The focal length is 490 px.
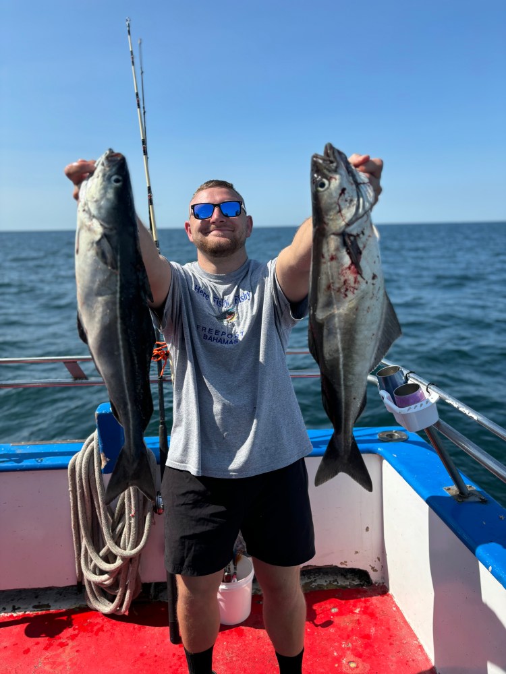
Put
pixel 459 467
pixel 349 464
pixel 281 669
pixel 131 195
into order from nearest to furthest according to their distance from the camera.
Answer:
pixel 131 195, pixel 349 464, pixel 281 669, pixel 459 467

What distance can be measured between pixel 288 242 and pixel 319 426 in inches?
2667

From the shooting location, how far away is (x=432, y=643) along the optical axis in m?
3.05

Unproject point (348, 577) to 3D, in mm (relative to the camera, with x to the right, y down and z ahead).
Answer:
(764, 1924, 3896)

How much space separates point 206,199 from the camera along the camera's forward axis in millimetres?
2730

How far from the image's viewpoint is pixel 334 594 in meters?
3.76

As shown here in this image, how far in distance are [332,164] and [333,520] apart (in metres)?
2.79

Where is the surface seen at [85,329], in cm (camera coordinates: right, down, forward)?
(-70, -3, 204)

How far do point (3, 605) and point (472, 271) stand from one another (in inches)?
1237

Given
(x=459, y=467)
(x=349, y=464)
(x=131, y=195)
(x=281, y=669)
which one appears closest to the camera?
(x=131, y=195)

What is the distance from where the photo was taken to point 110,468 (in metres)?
3.55

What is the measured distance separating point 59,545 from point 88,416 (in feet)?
22.9

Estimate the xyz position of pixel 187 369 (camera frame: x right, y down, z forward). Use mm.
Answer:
(-348, 171, 2600)

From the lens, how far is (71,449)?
380cm

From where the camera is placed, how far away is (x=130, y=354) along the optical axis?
2.04m

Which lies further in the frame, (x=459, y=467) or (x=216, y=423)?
(x=459, y=467)

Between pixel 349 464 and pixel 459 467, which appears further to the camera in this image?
pixel 459 467

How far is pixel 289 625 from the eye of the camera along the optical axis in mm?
2725

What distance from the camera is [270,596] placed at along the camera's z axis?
2.72 metres

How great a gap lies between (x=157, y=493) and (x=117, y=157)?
2.25 m

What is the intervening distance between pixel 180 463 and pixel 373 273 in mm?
1403

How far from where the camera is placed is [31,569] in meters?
3.70

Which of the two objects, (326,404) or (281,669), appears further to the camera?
(281,669)
